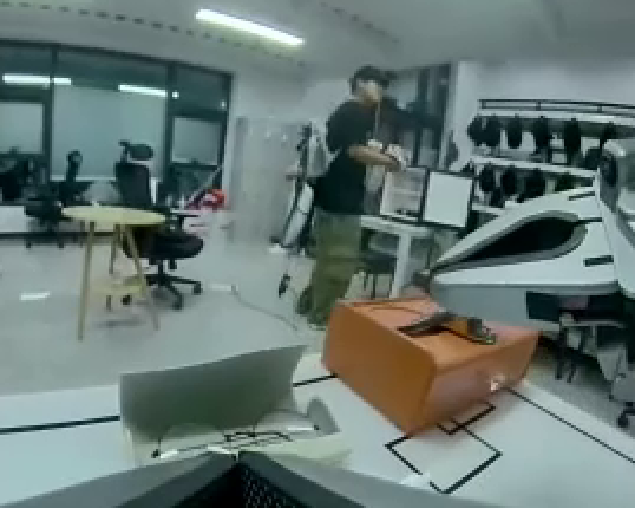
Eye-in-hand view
Between pixel (447, 41) and pixel (55, 376), which is further from where the shot was taken? -> pixel (447, 41)
Where along the depth axis is pixel (263, 327), counting from the camera? -> 2.45 metres
How much distance separates the camera from pixel (46, 303)? -> 2.03 metres
Between pixel (128, 282) and pixel (522, 86), which is nearer the lens? -> pixel (128, 282)
Does the gap between the lens and pixel (60, 322) exceed 1.2 metres? (Y/N) -> Y
